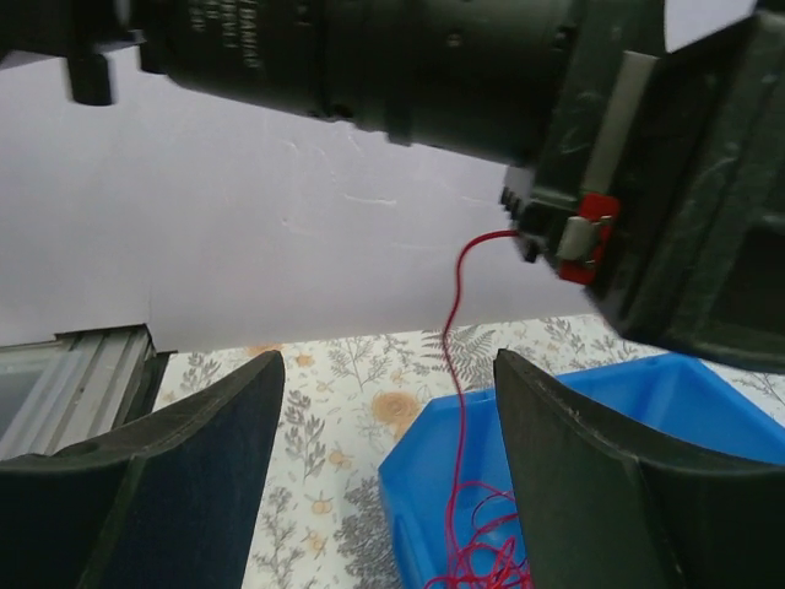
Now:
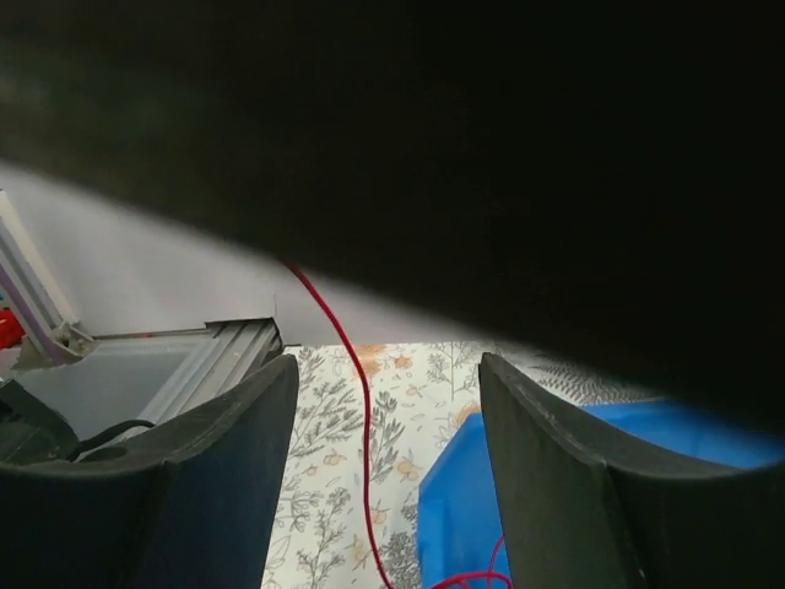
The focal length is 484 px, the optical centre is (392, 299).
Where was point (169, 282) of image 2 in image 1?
[9, 288]
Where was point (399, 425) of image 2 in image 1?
[318, 420]
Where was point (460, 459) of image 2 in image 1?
[423, 439]
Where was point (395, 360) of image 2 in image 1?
[296, 359]
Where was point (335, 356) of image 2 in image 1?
[231, 360]
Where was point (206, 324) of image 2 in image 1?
[57, 336]
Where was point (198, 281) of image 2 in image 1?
[51, 286]
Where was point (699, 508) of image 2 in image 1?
on the gripper
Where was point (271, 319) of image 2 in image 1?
[143, 326]
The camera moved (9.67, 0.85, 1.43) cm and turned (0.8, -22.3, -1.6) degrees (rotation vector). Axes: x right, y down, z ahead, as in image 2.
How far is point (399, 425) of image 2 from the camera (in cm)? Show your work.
In image 1: (318, 420)
Lens distortion: small
Corrected for the turn = (318, 420) rotated by (-0.8, 22.3, 1.6) degrees = (506, 430)
Parallax in x = 506 − 399 = 107 px
Pixels from centre = 506 − 392 = 114 px
Depth = (focal length × move right − pixels from centre × move ahead) / parallax = (484 × 9.67 − 114 × 1.43) / 107 = (4680.28 − 163.02) / 107 = 4517.26 / 107 = 42.2 cm
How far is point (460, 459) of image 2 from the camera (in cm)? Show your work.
In image 1: (423, 439)
Lens distortion: small
Corrected for the turn = (423, 439) rotated by (-0.8, 22.3, 1.6) degrees = (624, 466)
Parallax in x = 624 − 460 = 164 px
Pixels from centre = 624 − 392 = 232 px
Depth = (focal length × move right − pixels from centre × move ahead) / parallax = (484 × 9.67 − 232 × 1.43) / 164 = (4680.28 − 331.76) / 164 = 4348.52 / 164 = 26.5 cm
